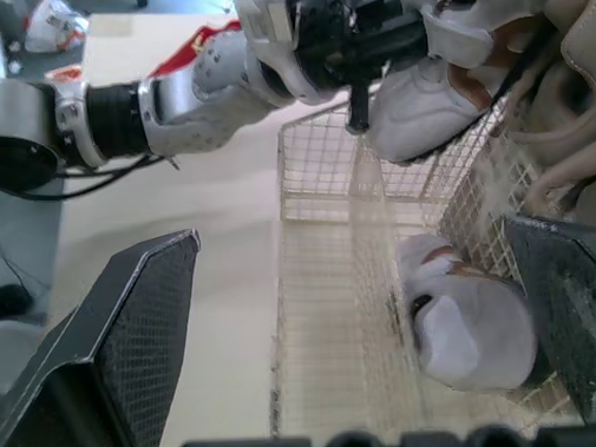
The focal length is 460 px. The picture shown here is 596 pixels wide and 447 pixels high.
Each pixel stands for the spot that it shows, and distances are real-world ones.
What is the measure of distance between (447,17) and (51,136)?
0.285 m

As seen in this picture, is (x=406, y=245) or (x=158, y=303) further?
(x=406, y=245)

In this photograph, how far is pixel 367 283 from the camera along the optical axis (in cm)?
40.4

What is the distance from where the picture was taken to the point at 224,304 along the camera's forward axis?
0.388 m

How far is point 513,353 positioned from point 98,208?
372 mm

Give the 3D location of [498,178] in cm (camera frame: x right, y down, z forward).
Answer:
(13.0, -2.9, 29.3)

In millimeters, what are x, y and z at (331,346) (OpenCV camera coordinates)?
(27, 99, 372)

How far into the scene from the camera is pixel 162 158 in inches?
15.48

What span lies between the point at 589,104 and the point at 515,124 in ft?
0.148

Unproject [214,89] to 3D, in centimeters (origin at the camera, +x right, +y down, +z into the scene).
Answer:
(-5.9, -9.5, 32.9)

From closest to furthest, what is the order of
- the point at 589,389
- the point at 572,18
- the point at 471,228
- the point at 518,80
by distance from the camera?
the point at 589,389 → the point at 572,18 → the point at 518,80 → the point at 471,228

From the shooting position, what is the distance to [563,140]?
20.7 centimetres

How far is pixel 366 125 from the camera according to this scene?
0.946ft

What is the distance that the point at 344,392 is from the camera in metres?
0.349

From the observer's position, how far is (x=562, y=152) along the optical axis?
8.23 inches

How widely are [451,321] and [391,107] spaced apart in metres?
0.131

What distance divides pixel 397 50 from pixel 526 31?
0.069m

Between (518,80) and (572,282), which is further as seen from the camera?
(518,80)

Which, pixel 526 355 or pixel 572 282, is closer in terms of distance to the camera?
pixel 572 282

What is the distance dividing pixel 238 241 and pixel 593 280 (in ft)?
1.220

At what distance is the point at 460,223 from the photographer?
349 millimetres

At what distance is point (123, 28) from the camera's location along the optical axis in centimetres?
63.6

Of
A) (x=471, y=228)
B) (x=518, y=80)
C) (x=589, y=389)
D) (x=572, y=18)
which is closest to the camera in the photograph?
(x=589, y=389)
